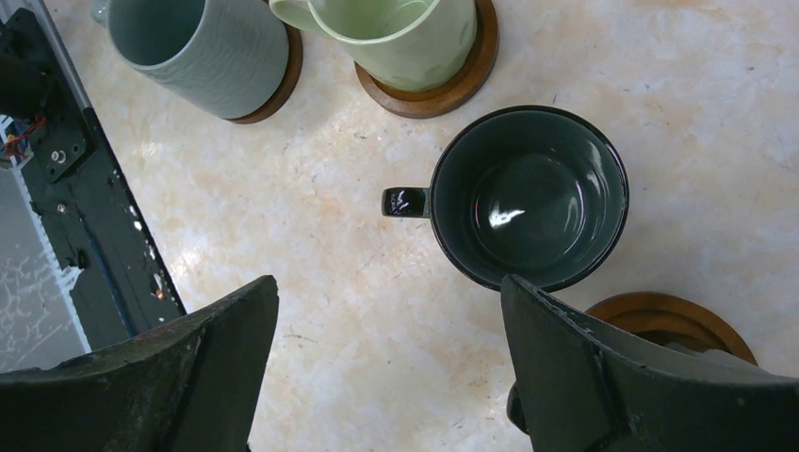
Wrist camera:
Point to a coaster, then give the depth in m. 452,85, 0.287 metres
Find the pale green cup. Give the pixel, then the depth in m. 405,38, 0.214 metres
